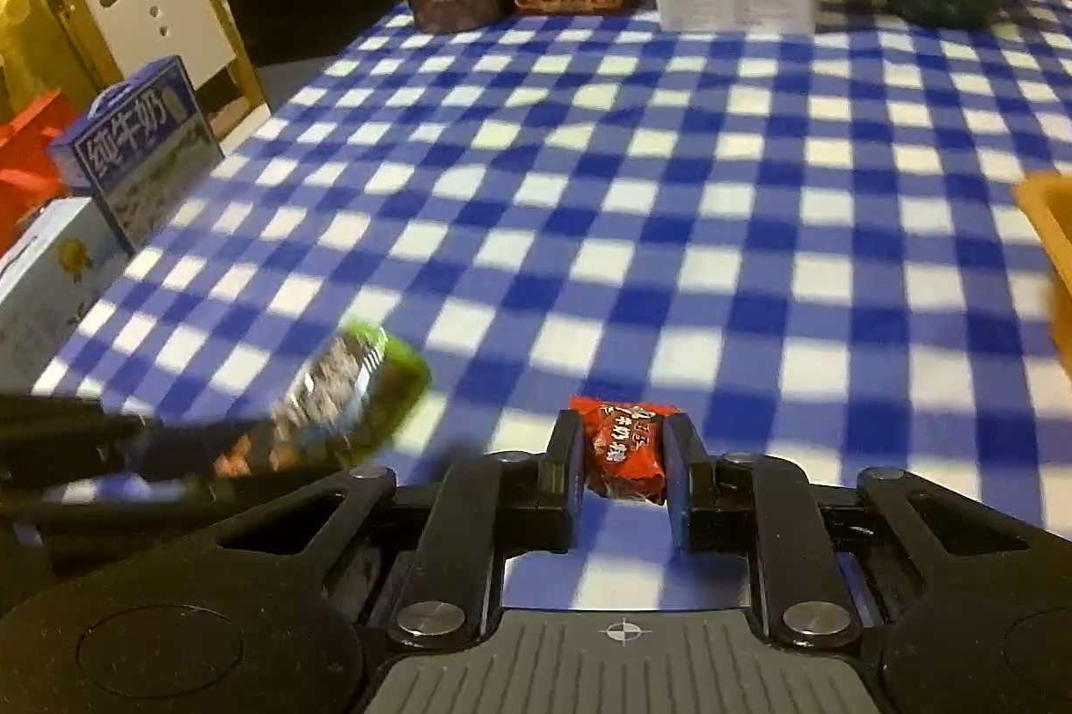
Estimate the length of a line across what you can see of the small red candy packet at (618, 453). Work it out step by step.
Physical size ≈ 2.0 cm
Edge pixels: (613, 498), (624, 403)
Apparent size = sqrt((624 - 613)^2 + (498 - 403)^2) = 96 px
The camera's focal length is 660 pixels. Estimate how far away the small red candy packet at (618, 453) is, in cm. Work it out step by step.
Distance = focal length * physical size / apparent size = 660 * 2.0 / 96 = 13.8 cm
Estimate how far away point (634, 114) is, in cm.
42.4
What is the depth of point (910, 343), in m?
0.259
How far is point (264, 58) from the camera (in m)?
0.872
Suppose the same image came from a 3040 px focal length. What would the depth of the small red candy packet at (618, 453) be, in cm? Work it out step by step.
Distance = focal length * physical size / apparent size = 3040 * 2.0 / 96 = 63.3 cm
